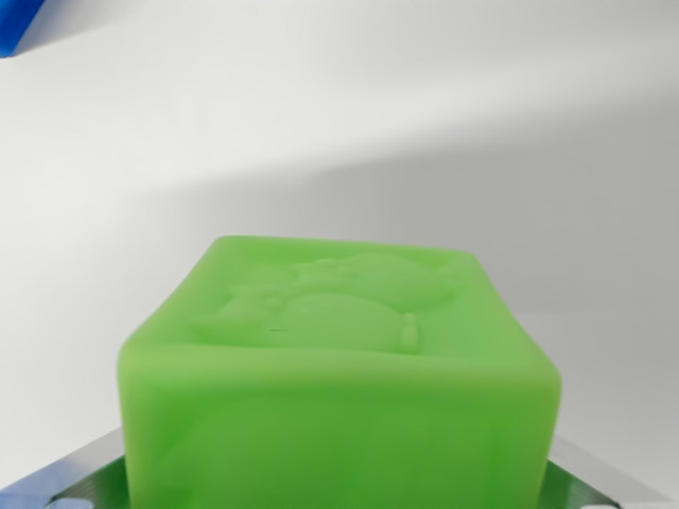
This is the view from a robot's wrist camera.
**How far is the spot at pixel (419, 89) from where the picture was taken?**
about 0.166 metres

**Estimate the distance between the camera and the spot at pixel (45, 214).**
about 0.179 metres

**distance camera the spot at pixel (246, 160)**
about 0.173 metres

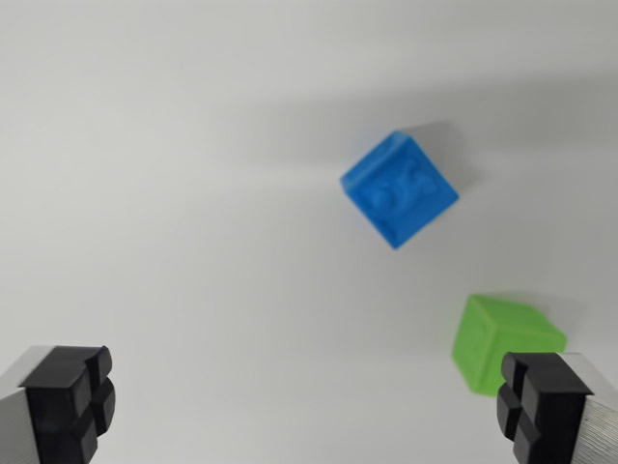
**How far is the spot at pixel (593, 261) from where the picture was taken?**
about 0.382 metres

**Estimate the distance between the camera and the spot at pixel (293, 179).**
about 0.363 metres

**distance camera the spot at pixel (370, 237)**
about 0.375 metres

